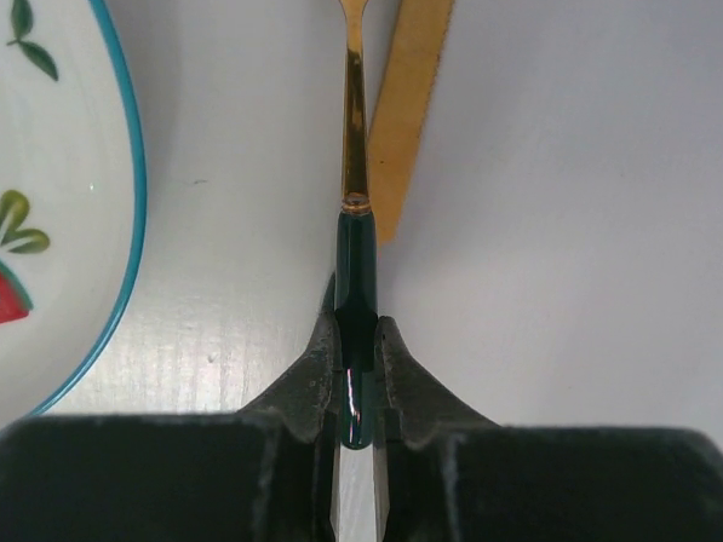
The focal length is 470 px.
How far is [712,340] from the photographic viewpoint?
19.3cm

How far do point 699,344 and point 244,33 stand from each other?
8.13 inches

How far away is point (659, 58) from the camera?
0.142 meters

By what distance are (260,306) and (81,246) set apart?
2.20 inches

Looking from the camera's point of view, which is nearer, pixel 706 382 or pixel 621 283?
pixel 621 283

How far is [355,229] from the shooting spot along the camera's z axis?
0.416 ft

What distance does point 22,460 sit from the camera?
0.032 metres

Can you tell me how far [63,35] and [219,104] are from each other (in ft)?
0.126

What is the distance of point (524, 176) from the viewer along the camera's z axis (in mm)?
152

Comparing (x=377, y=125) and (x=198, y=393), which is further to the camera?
(x=198, y=393)

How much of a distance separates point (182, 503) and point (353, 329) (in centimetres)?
10.4

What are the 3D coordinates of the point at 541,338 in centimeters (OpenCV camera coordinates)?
(6.9, 2.6, 18.1)

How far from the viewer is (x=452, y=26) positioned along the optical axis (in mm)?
130

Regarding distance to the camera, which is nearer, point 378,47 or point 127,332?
point 378,47

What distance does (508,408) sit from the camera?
194 mm

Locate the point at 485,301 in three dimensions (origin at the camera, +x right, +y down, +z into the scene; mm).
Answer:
(45, 11, 171)

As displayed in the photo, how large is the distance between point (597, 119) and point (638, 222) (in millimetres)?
42

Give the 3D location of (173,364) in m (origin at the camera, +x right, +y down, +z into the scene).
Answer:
(-0.065, 0.033, 0.164)

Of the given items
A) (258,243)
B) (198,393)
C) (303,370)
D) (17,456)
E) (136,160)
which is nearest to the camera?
(17,456)

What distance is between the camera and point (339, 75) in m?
0.132

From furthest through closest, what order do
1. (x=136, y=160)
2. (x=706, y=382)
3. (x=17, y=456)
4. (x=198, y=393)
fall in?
(x=706, y=382)
(x=198, y=393)
(x=136, y=160)
(x=17, y=456)

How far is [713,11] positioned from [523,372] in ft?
0.437

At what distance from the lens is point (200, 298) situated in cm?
15.5
